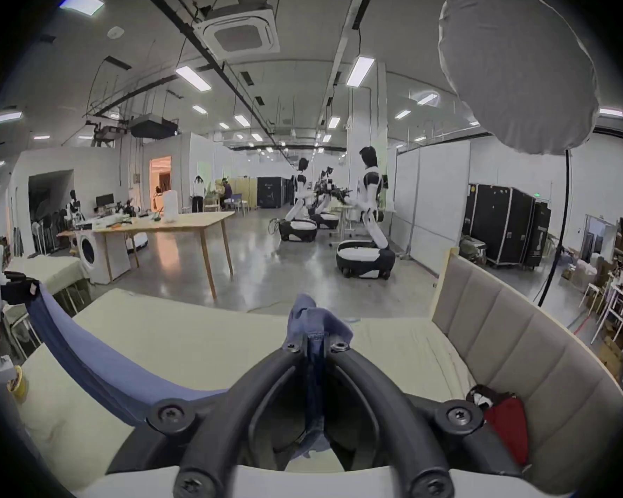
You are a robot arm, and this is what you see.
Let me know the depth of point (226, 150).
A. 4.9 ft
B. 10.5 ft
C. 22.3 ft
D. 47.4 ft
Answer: C
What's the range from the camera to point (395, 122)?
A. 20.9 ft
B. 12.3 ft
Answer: A
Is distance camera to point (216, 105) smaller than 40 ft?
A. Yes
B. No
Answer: A
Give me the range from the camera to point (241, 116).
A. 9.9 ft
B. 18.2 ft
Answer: B
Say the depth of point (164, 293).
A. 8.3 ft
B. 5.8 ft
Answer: B
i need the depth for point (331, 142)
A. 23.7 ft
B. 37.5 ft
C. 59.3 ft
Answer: A
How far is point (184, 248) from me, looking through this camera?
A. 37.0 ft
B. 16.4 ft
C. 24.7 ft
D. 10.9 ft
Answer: D
